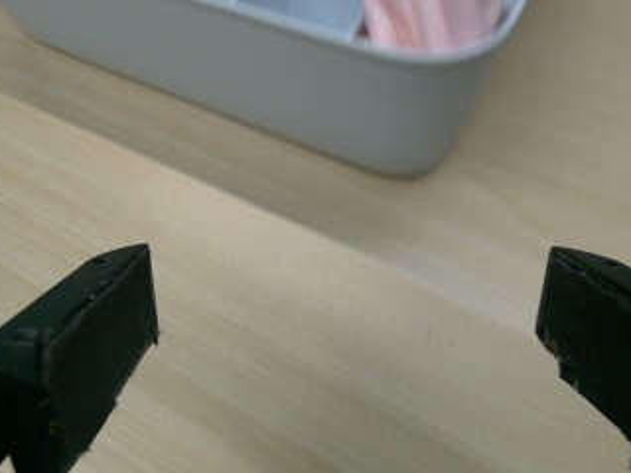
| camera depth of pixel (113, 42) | 23 cm |
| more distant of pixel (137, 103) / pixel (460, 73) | pixel (137, 103) |
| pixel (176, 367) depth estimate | 18 cm |
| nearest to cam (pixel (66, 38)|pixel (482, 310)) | pixel (482, 310) |
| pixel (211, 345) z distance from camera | 18 cm |
